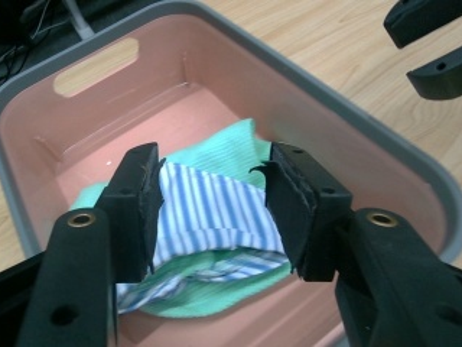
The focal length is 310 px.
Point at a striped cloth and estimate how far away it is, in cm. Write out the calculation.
Pixel: (214, 217)
Edge pixels: (167, 162), (202, 281)
Span in the image = √((202 − 167)² + (281 − 162)²) = 124 px
Physical span ≈ 8.9 cm
Depth = focal length × physical span ÷ span in the image = 310 × 8.9 ÷ 124 = 22.2 cm
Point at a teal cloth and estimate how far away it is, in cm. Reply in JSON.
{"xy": [233, 151], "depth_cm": 23.9}
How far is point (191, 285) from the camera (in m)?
0.207
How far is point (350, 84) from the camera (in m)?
0.301
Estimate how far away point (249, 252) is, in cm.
20.2
